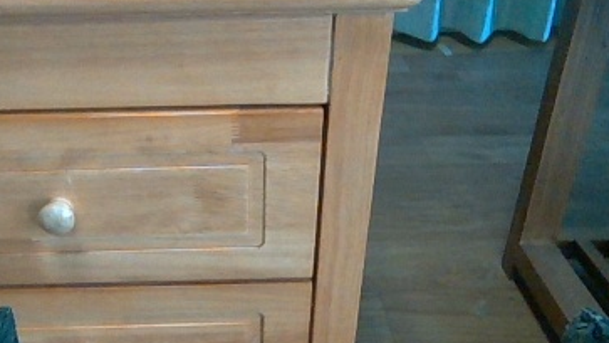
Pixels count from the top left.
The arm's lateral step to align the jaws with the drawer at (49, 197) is 0.134 metres to the left.
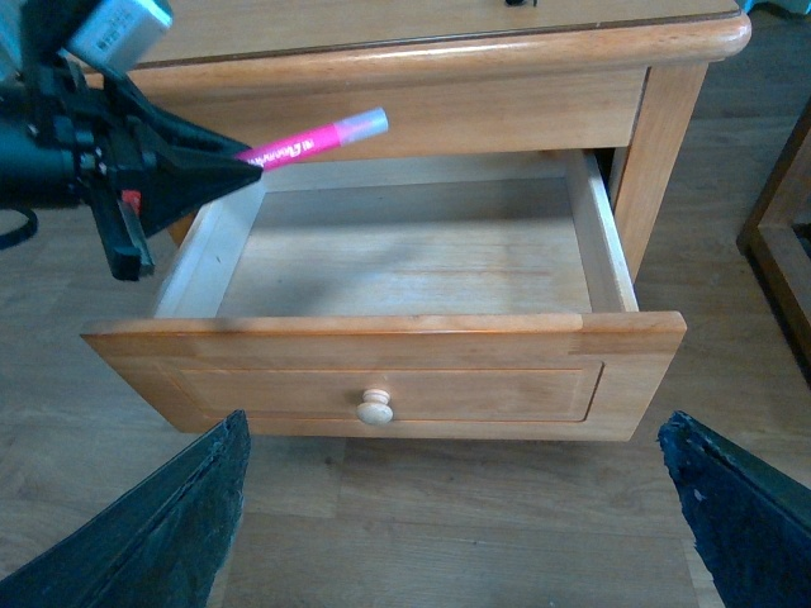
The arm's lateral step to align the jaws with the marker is 0.060 metres to the left.
